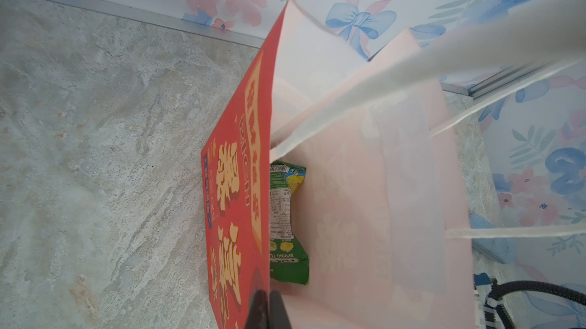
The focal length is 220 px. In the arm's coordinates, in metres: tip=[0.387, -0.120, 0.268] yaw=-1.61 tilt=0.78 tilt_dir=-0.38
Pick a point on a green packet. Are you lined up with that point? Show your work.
Green packet: pixel (289, 256)
Spot straight below the gripper: (253, 289)
Gap right in the picture ~ 0.084 m
Gap up in the picture ~ 0.005 m
Picture right, in the arm's axes = (cos(yaw), sin(yaw)) = (cos(-1.61), sin(-1.61)) = (-0.039, -0.999)
Picture up, in the arm's axes = (-sin(yaw), cos(yaw)) = (0.999, -0.039)
Move = gap right * picture right + gap up * picture up = 0.084 * (-0.039, -0.999) + 0.005 * (0.999, -0.039) = (0.002, -0.084) m
New position = tip + move = (0.387, -0.120) + (0.002, -0.084) = (0.389, -0.204) m
Distance to move = sqrt(0.002**2 + (-0.084)**2) = 0.084 m
Lined up (within 0.02 m)? 0.084 >= 0.02, so no
